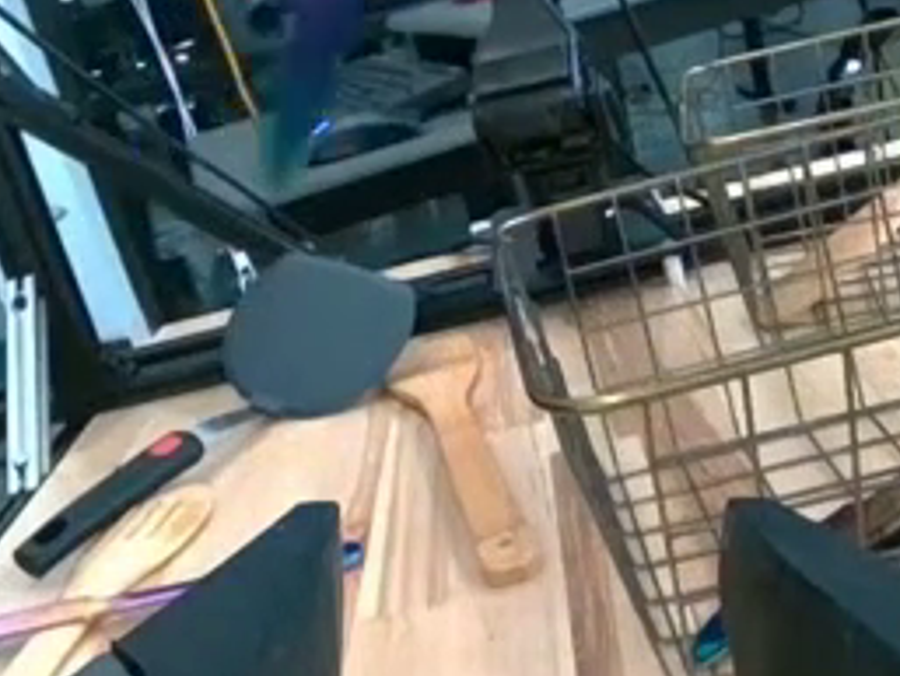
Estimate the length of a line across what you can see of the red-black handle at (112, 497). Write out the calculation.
Real span ≈ 11.3 cm
Edges: (19, 566), (194, 437)
Apparent span = √((194 − 19)² + (566 − 437)²) = 217 px
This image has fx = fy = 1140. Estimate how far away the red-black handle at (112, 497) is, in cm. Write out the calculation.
Distance from the camera = focal length × real span ÷ apparent span = 1140 × 11.3 ÷ 217 = 59.4 cm
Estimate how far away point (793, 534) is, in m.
0.095
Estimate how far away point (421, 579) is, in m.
0.479
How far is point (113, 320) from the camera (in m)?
0.823
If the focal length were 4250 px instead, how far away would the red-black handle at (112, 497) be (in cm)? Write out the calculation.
Distance from the camera = focal length × real span ÷ apparent span = 4250 × 11.3 ÷ 217 = 221.3 cm
